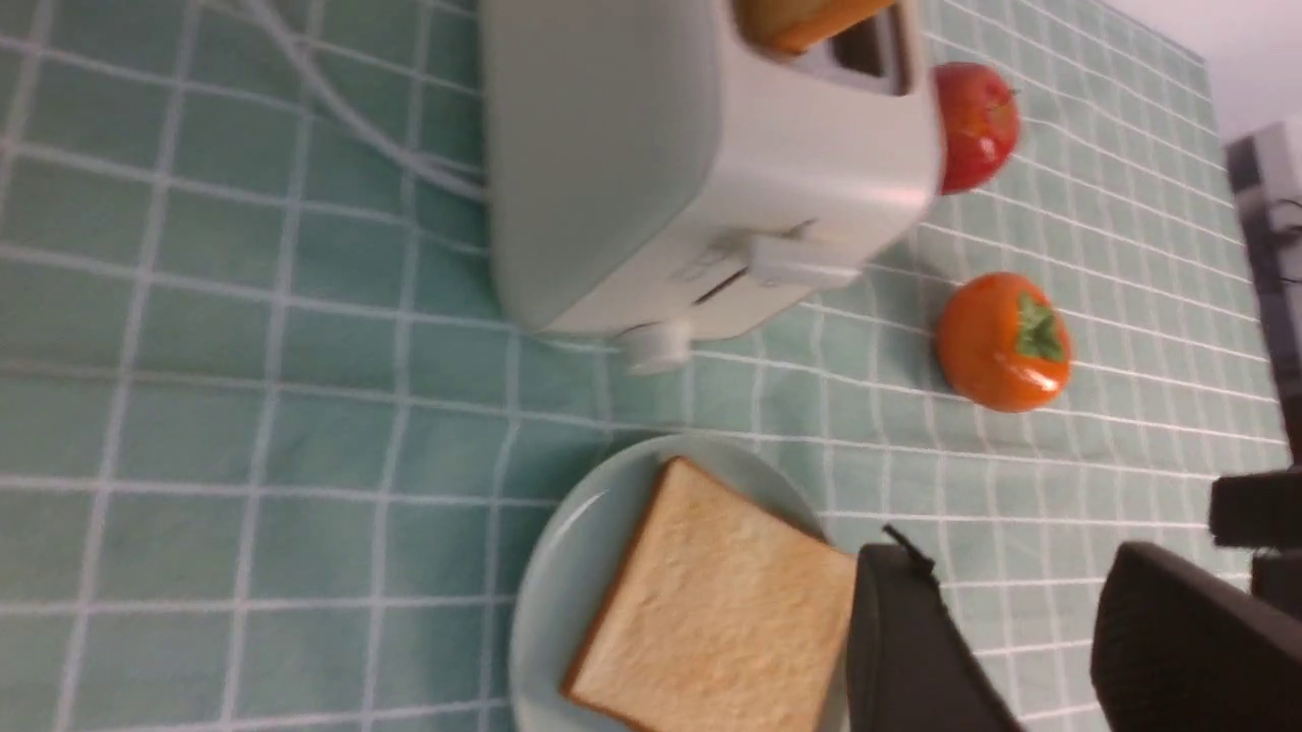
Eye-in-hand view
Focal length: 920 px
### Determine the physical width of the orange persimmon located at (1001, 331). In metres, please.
Just about 0.074 m.

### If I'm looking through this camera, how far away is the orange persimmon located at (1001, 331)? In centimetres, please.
Estimated at 53.4 cm.

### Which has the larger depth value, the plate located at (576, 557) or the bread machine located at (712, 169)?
Farther: the plate

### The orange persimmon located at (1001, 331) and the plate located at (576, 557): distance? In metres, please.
~0.291 m

